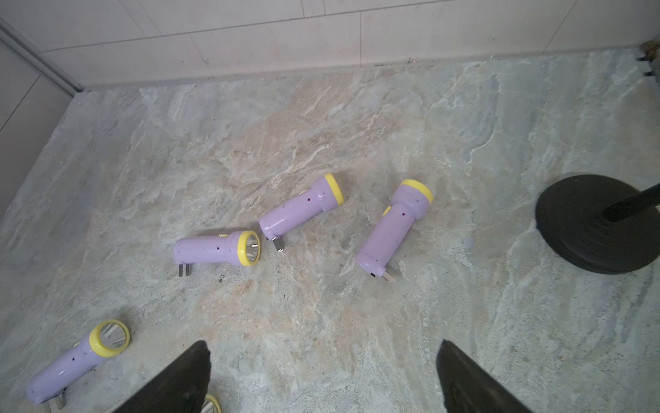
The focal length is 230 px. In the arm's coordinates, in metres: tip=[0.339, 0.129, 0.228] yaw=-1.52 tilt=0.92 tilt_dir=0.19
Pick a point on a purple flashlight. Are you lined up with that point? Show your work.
Purple flashlight: pixel (234, 248)
Going straight down, the gripper lands at: (351, 342)
Offset right in the picture: about -0.146 m
Offset up in the picture: about 0.104 m
Picture right, in the arm's axes = (cos(yaw), sin(yaw)) = (cos(-1.52), sin(-1.52)) = (0.051, -0.999)
Picture up, in the arm's axes = (-sin(yaw), cos(yaw)) = (0.999, 0.051)
Move = offset right * picture right + offset up * picture up = -0.146 * (0.051, -0.999) + 0.104 * (0.999, 0.051) = (0.096, 0.151) m
Goal = tip + move = (0.339, 0.129) + (0.096, 0.151) = (0.435, 0.280) m
Length of the move = sqrt(0.096^2 + 0.151^2) = 0.179 m
Lined up (within 0.02 m)? 0.179 >= 0.02, so no
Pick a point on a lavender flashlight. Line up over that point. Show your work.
Lavender flashlight: pixel (411, 200)
Going straight down, the gripper lands at: (351, 342)
Offset right in the picture: about 0.086 m
Offset up in the picture: about 0.151 m
Picture right, in the arm's axes = (cos(yaw), sin(yaw)) = (cos(-1.52), sin(-1.52)) = (0.051, -0.999)
Picture up, in the arm's axes = (-sin(yaw), cos(yaw)) = (0.999, 0.051)
Move = offset right * picture right + offset up * picture up = 0.086 * (0.051, -0.999) + 0.151 * (0.999, 0.051) = (0.155, -0.078) m
Goal = tip + move = (0.339, 0.129) + (0.155, -0.078) = (0.494, 0.051) m
Length of the move = sqrt(0.155^2 + (-0.078)^2) = 0.174 m
Lined up before the move (within 0.02 m)? 0.174 >= 0.02, so no
